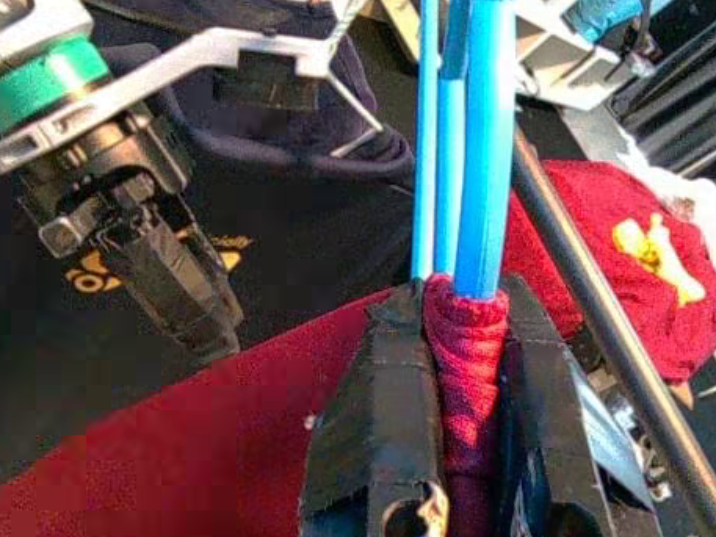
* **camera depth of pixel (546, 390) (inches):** 2.8
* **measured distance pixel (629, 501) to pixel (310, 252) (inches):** 16.4
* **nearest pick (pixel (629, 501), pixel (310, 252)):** pixel (629, 501)
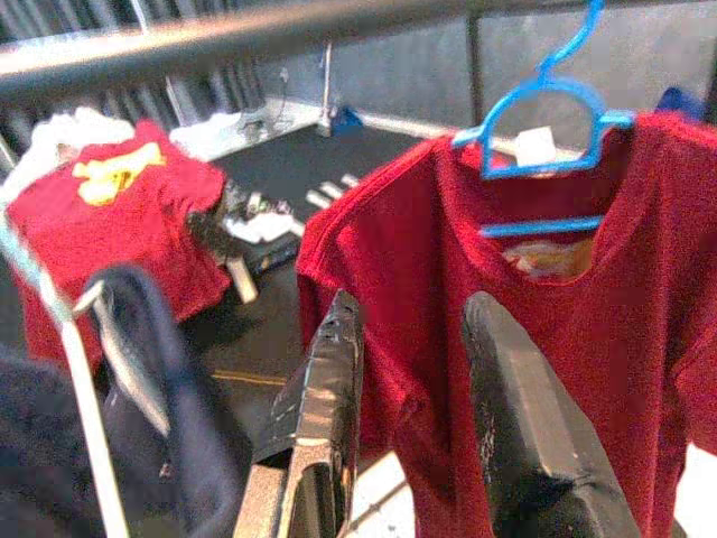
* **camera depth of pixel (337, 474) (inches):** 2.6
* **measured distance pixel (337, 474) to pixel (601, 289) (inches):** 13.9
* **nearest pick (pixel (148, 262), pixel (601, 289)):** pixel (601, 289)
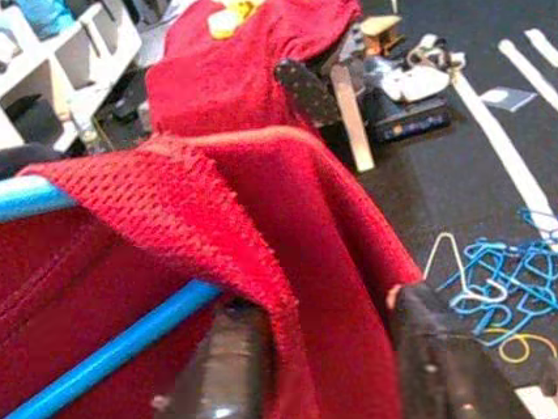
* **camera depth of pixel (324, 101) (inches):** 43.3
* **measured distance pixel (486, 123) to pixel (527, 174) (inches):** 9.8
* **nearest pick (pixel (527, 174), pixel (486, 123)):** pixel (527, 174)
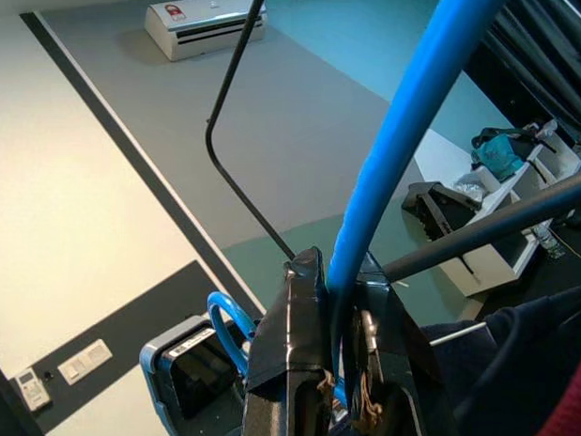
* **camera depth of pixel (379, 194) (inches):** 2.7
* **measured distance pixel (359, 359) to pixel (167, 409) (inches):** 6.9
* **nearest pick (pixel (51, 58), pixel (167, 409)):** pixel (167, 409)
